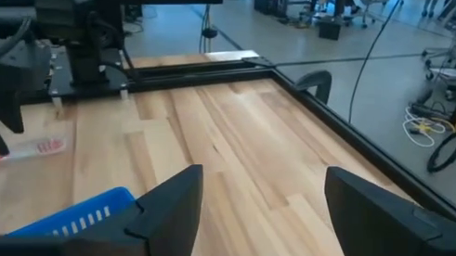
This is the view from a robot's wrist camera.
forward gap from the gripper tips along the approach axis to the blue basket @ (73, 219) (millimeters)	114
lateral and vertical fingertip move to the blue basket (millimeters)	154 to the left and 109 down
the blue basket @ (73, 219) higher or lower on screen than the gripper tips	lower
